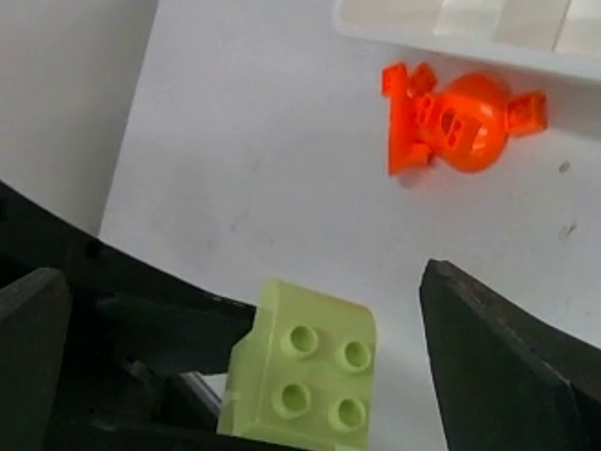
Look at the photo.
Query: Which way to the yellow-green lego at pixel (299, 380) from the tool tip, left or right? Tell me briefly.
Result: Right for the yellow-green lego at pixel (299, 380).
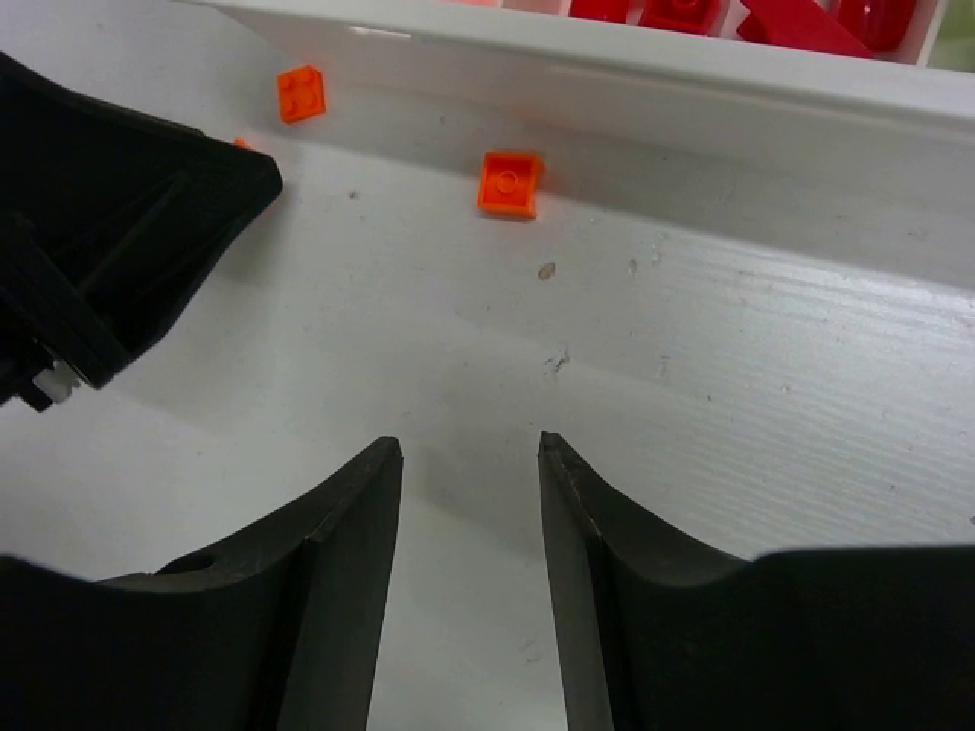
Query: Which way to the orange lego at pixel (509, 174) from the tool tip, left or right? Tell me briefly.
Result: Right for the orange lego at pixel (509, 174).
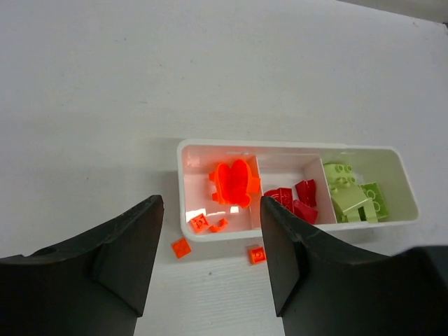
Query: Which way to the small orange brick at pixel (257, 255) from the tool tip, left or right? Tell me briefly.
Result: Right for the small orange brick at pixel (257, 255).
